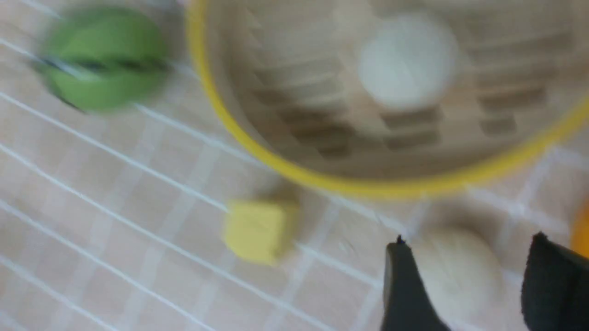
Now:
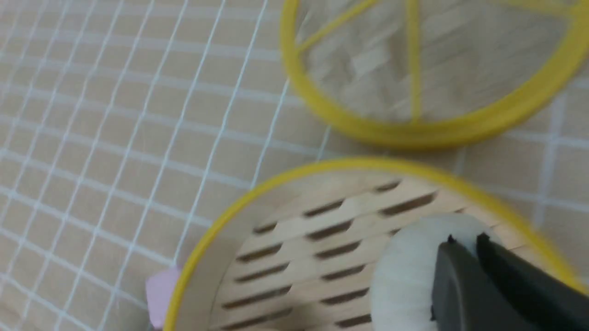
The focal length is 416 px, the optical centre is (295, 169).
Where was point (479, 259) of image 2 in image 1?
on the gripper
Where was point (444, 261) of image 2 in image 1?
on the gripper
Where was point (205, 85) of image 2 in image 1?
out of view
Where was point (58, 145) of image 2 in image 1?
out of view
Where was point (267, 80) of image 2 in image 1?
out of view
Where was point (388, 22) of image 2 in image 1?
out of view
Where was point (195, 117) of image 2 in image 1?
out of view
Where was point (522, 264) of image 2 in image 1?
on the gripper
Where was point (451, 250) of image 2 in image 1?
on the gripper
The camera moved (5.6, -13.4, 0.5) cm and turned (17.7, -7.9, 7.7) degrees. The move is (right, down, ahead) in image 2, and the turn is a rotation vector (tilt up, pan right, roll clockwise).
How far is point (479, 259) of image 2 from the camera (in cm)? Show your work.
In image 1: it moves with the camera, so can't triangulate
Estimated depth ~ 10.9 cm
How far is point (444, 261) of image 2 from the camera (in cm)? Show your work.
In image 1: it moves with the camera, so can't triangulate
Estimated depth ~ 10.9 cm
